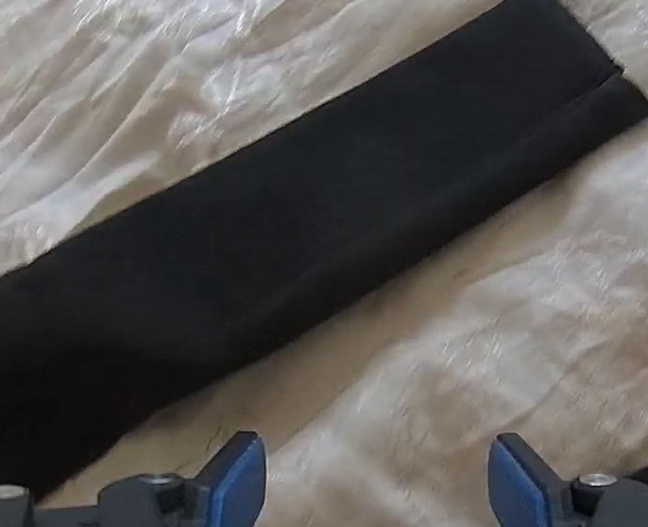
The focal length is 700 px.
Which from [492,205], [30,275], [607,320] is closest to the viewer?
[607,320]

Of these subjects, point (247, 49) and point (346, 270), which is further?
point (247, 49)

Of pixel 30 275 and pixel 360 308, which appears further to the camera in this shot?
pixel 30 275

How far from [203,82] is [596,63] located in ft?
0.642

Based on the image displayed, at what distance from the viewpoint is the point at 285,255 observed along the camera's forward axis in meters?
0.282

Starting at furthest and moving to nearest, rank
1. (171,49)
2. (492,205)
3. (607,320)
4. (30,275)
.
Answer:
(171,49)
(30,275)
(492,205)
(607,320)

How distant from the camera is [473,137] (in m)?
0.271

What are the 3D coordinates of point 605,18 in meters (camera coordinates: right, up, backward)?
(0.119, 0.106, -0.272)

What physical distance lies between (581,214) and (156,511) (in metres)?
0.200

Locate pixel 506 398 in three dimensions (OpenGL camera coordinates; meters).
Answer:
(0.061, -0.045, -0.228)

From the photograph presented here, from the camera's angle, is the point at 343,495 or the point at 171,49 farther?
the point at 171,49

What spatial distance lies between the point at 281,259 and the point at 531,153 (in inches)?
4.19

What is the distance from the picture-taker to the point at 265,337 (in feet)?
0.880

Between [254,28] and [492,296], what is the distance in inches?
7.87

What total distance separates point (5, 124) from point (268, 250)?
0.783 ft

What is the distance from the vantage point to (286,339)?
26.7 cm

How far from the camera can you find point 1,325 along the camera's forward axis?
317 mm

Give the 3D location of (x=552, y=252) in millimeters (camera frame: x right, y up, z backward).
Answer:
(81, 4, -241)

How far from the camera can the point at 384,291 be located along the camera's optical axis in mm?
264

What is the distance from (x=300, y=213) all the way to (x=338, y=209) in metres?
0.017

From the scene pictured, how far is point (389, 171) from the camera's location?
0.281 m

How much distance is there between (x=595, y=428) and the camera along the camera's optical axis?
213mm

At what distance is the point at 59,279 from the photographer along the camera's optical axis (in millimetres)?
317
